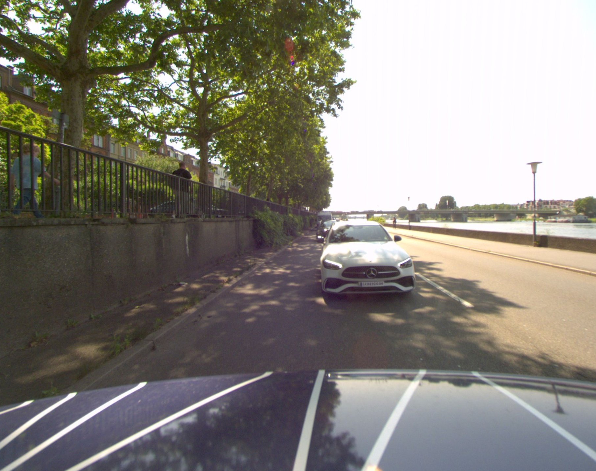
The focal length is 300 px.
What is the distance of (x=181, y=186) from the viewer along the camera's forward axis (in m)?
7.67

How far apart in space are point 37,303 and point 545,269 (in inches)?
465

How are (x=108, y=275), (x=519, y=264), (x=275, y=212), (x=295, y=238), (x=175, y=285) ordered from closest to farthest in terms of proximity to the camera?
(x=108, y=275), (x=175, y=285), (x=519, y=264), (x=275, y=212), (x=295, y=238)

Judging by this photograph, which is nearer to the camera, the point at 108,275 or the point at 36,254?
the point at 36,254

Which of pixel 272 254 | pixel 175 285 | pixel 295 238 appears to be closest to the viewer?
pixel 175 285

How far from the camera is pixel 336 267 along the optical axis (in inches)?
217

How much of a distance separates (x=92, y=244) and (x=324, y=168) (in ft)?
164

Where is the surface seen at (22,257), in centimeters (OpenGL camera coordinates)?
(-305, -23, -362)

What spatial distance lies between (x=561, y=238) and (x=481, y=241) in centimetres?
548

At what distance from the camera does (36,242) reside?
3.78 meters

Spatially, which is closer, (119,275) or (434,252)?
(119,275)

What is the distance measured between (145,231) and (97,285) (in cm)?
139

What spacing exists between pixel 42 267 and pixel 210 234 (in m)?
5.15

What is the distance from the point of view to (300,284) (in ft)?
25.2

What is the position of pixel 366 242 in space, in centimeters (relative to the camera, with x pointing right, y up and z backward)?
(178, -17, -752)

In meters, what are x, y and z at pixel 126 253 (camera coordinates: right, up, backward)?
(-2.89, -0.29, -5.36)

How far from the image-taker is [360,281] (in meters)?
5.59

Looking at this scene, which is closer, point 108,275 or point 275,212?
point 108,275

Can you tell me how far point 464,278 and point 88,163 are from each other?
8.46 metres

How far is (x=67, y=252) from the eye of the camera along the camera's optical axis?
422 centimetres

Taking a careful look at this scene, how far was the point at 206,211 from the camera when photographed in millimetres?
9217

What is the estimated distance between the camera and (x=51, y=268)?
398 cm

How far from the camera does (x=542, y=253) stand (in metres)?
11.8
